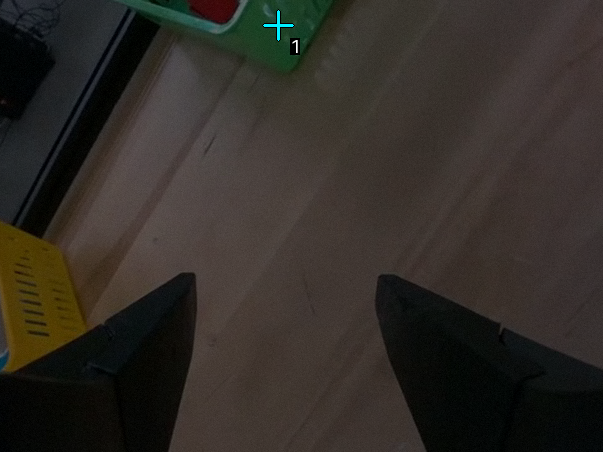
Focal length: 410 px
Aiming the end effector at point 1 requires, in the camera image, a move up.
